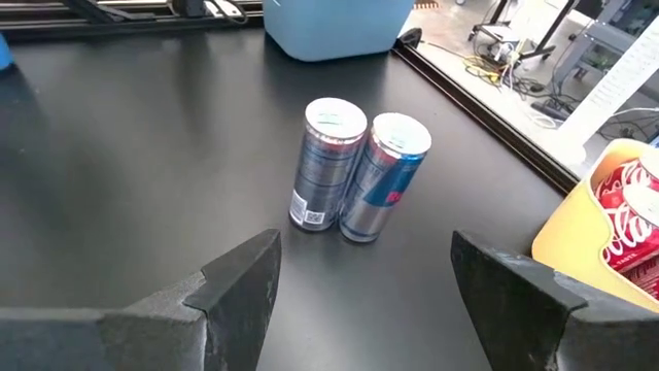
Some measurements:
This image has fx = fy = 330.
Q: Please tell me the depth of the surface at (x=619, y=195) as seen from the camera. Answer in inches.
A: 12.3
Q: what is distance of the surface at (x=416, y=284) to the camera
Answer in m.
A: 0.343
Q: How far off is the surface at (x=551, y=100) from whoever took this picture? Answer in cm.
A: 251.0
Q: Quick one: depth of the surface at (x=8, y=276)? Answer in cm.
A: 27.3
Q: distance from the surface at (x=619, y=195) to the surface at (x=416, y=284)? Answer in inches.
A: 8.2
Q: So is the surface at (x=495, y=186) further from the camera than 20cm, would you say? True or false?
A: True
